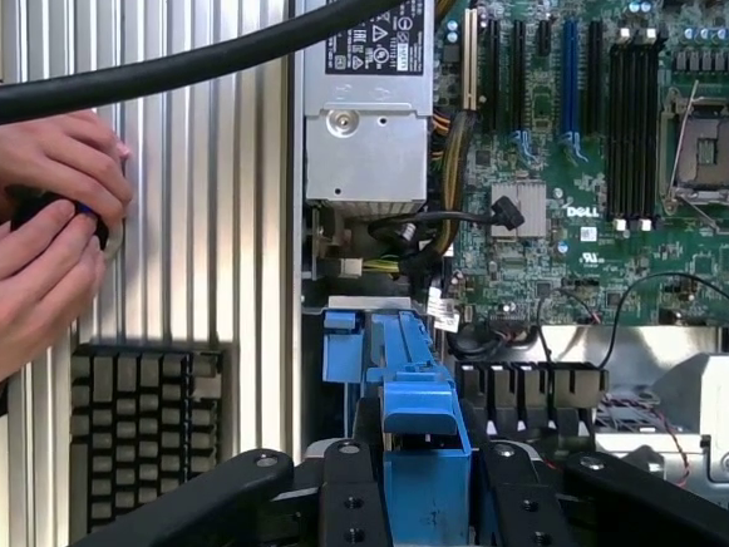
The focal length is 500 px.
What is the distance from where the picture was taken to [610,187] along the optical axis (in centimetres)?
39.6

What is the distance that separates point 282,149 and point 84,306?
0.198m

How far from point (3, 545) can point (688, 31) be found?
0.745 m

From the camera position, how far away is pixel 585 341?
0.413 m

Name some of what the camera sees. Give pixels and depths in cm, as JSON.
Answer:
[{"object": "keyboard", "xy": [146, 409], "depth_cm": 39.8}, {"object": "disk", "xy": [415, 409], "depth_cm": 11.8}]

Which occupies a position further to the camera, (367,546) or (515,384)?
(515,384)

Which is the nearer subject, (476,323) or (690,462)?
(690,462)

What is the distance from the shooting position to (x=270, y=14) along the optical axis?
1.380 feet

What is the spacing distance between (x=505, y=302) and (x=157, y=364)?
0.936ft

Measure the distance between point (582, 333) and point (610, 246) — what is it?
0.076 metres

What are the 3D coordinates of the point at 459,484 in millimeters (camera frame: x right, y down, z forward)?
(22, 48, 110)

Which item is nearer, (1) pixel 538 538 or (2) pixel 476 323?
(1) pixel 538 538

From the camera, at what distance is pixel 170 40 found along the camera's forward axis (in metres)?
0.422

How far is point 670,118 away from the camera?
395mm

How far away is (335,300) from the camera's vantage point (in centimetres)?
26.5

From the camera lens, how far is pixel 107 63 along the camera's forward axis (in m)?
0.425

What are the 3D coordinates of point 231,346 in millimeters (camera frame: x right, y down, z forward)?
(-115, 63, 428)

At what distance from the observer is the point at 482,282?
0.405m
